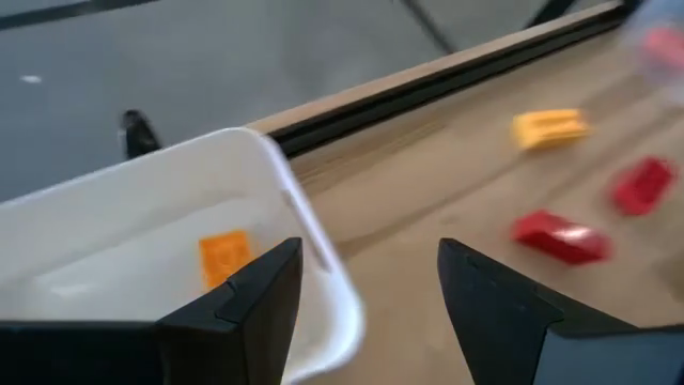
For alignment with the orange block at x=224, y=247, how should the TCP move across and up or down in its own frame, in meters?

left by 0.089, down by 0.054

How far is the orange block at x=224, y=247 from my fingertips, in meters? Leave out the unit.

0.148

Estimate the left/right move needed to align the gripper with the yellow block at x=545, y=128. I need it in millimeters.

right by 181

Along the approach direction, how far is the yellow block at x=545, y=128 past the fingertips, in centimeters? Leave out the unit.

23.5

